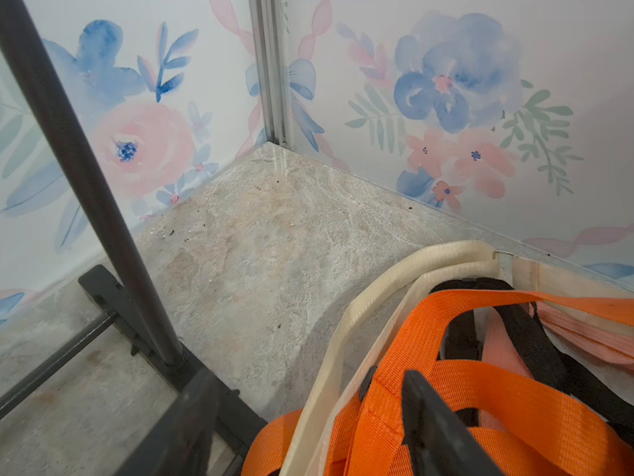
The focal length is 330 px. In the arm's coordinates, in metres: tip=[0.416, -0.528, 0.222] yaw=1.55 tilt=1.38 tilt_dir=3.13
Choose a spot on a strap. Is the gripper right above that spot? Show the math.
Strap: at (482, 385)
Going straight down, the gripper lands: below the image
Offset right in the image ≈ 0.127 m
Offset up in the image ≈ 0.074 m
Image right, in the arm's axes = (cos(yaw), sin(yaw)) = (cos(1.55), sin(1.55)) = (0.021, 1.000)
Image up, in the arm's axes = (-sin(yaw), cos(yaw)) = (-1.000, 0.021)
Move = offset right × image right + offset up × image up = 0.127 × (0.021, 1.000) + 0.074 × (-1.000, 0.021) = (-0.071, 0.129) m
Goal = tip + move = (0.416, -0.528) + (-0.071, 0.129) = (0.345, -0.399) m
Length of the move = √((-0.071)² + 0.129²) = 0.147 m
Lined up (within 0.02 m)? 0.147 ≥ 0.02, so no
